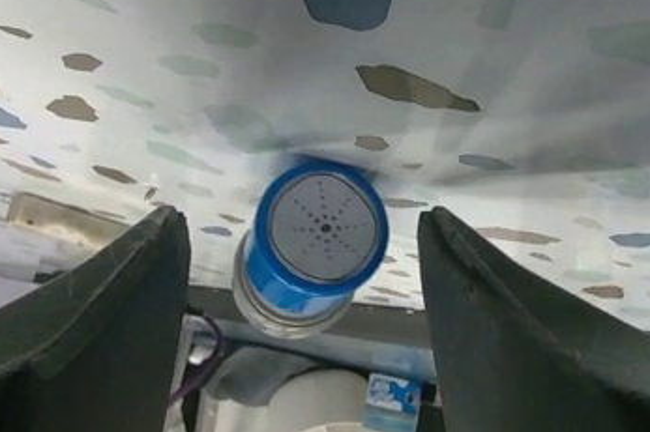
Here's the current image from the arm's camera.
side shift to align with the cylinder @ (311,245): 2 millimeters right
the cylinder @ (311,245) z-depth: 149 millimeters
